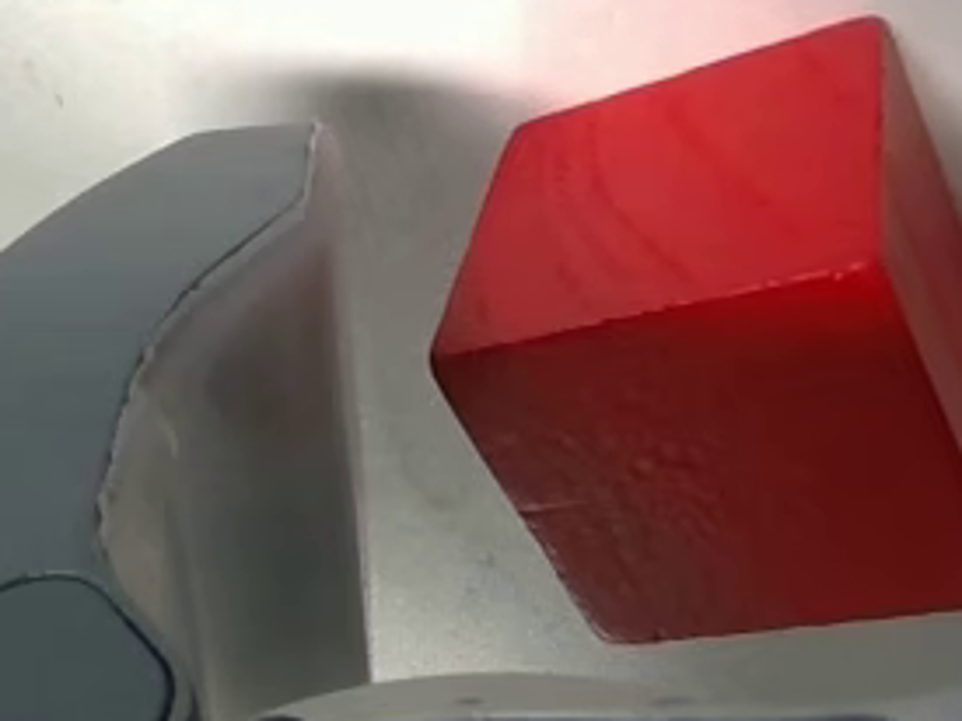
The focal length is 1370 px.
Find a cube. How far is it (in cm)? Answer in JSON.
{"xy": [739, 341], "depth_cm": 10.7}
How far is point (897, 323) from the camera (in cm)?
10.2
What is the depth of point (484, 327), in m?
0.12
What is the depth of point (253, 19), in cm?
15.2
